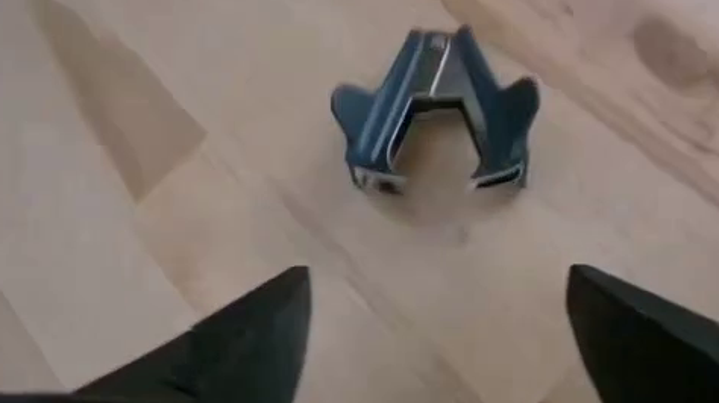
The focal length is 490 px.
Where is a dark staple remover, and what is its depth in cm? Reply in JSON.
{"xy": [440, 78], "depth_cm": 14.3}
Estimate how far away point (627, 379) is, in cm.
8.4
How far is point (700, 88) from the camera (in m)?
0.143
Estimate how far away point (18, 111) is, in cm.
17.7
